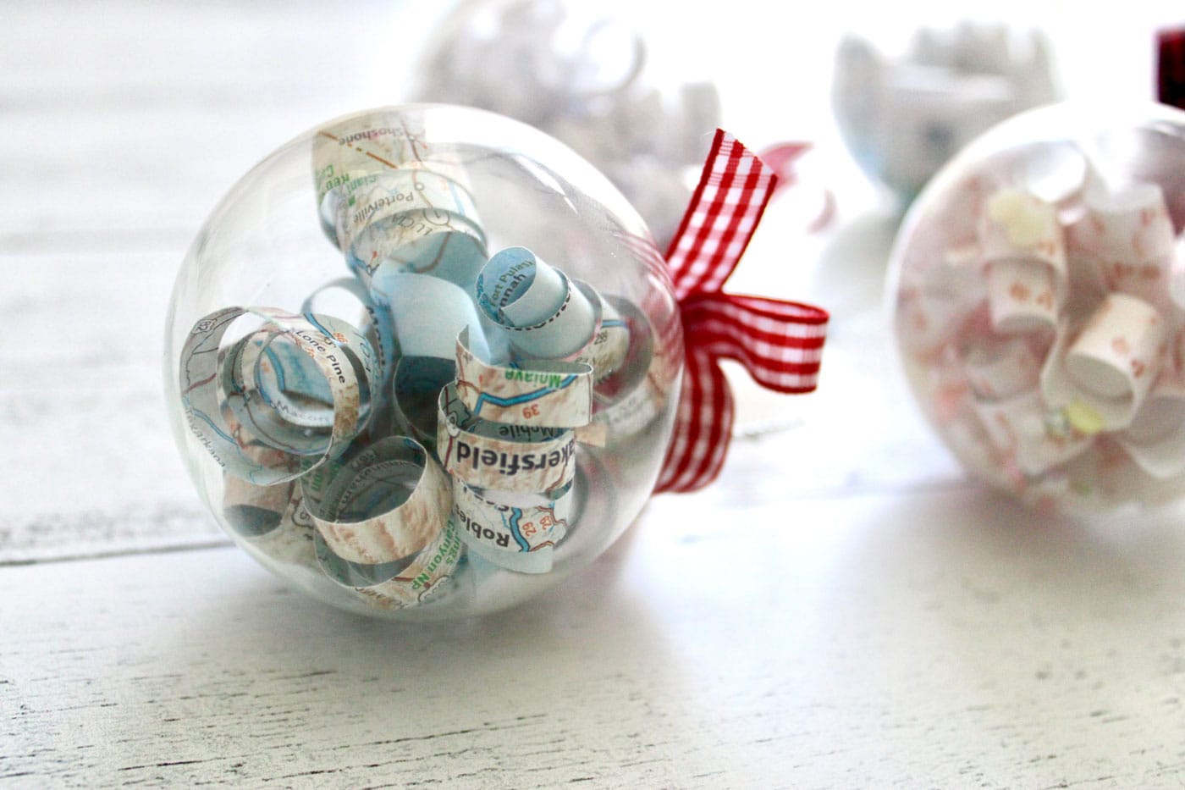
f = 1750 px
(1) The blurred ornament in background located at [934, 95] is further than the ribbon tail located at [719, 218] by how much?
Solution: 12.6 centimetres
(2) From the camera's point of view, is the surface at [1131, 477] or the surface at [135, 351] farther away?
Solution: the surface at [135, 351]
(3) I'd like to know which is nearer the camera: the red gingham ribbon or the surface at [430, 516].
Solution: the surface at [430, 516]
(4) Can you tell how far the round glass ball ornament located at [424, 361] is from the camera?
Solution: 26.2 centimetres
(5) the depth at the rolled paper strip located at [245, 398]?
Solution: 26.3 centimetres
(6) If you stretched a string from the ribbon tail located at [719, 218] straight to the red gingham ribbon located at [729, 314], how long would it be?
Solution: 1.7 centimetres
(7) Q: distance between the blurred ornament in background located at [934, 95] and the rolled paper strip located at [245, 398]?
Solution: 21.7 centimetres
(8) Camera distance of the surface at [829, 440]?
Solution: 34.9 centimetres
